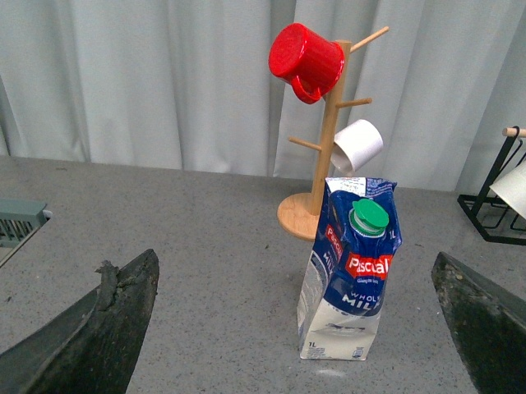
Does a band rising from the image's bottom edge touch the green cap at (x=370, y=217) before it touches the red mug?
yes

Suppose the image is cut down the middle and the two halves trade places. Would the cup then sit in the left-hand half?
yes

